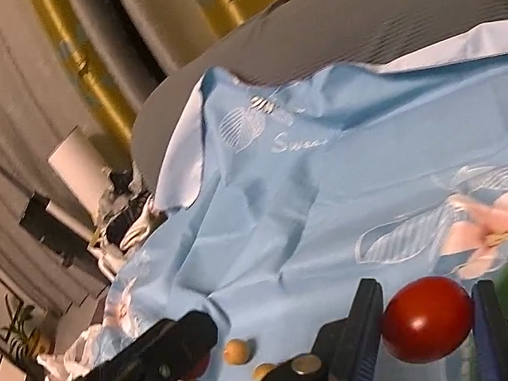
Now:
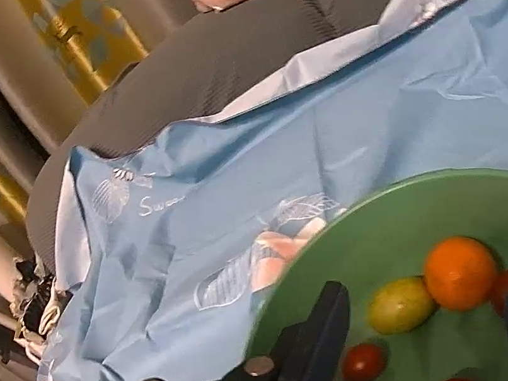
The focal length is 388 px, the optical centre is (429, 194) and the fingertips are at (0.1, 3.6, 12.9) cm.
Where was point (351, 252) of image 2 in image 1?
out of view
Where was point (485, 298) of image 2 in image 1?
out of view
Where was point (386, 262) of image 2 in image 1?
out of view
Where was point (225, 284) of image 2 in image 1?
[399, 240]
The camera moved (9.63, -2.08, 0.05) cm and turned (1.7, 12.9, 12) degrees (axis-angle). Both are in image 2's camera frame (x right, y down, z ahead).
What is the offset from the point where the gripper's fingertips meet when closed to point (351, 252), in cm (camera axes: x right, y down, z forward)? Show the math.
Same point in image 1: out of view, so can't triangulate
Estimated depth ≈ 23.4 cm
Right of the camera = (x - centre x) · depth / focal length = (351 - 429) · 23.4 / 388 = -4.7 cm
Down from the camera = (y - centre y) · depth / focal length = (252 - 194) · 23.4 / 388 = 3.5 cm
From the fingertips = (right, down, depth) - fingertips = (-4.7, 3.5, 23.4) - (0.1, 3.6, 12.9) = (-4.8, -0.1, 10.5) cm
Between the fingers? no
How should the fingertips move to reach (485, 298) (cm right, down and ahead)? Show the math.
Same point in image 1: out of view, so can't triangulate
Estimated depth ≈ 22.1 cm
Right of the camera ≈ 3.3 cm
Down from the camera ≈ 6.1 cm
From the fingertips = (right, down, depth) - fingertips = (3.3, 6.1, 22.1) - (0.1, 3.6, 12.9) = (3.2, 2.5, 9.2) cm
Between the fingers? no
